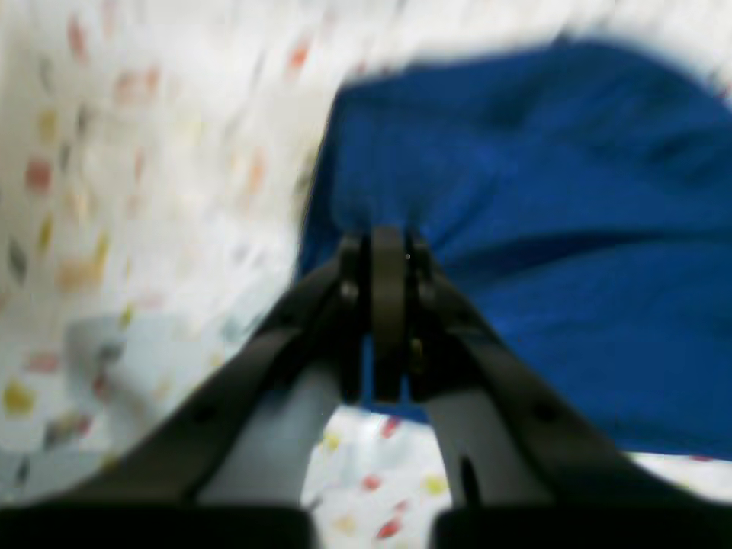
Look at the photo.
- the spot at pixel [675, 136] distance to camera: 0.200 meters
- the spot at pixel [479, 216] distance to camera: 0.195 meters
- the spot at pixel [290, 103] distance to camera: 0.191 meters
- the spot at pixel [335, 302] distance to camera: 0.092 meters
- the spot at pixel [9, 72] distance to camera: 0.180 meters
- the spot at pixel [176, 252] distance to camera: 0.186 meters
